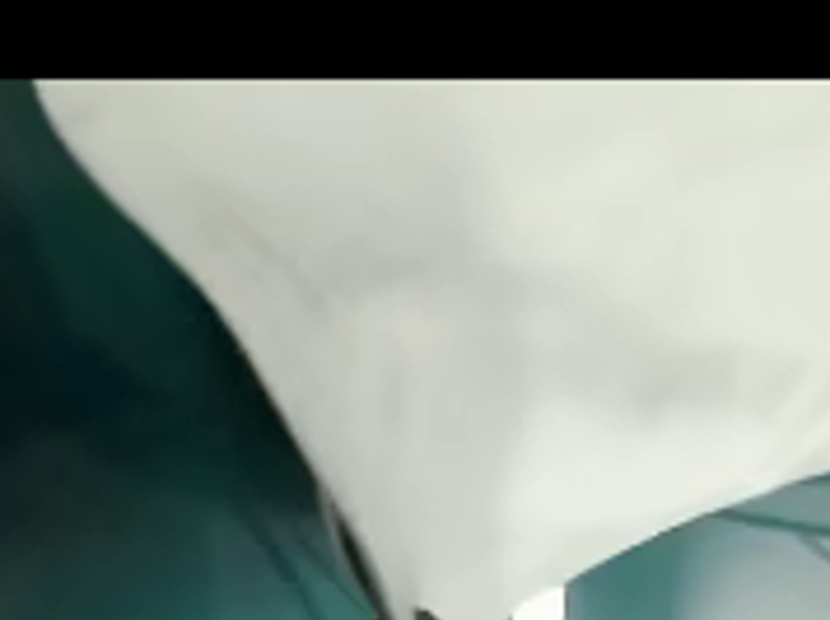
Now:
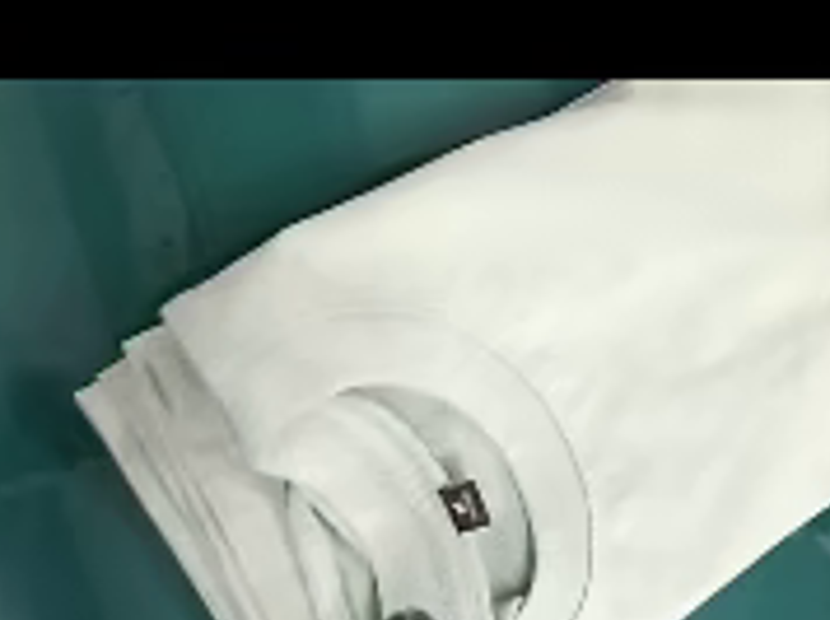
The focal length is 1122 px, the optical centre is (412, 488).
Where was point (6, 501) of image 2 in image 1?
out of view
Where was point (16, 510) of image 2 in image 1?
out of view
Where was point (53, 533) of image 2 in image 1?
out of view
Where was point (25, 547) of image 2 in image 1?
out of view
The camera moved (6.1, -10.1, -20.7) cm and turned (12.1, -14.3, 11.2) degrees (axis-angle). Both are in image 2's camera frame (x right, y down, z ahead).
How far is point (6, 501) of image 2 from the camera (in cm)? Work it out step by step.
Same point in image 1: out of view, so can't triangulate
Estimated depth ~ 37.3 cm
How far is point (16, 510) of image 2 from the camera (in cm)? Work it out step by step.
Same point in image 1: out of view, so can't triangulate
Estimated depth ~ 37.5 cm
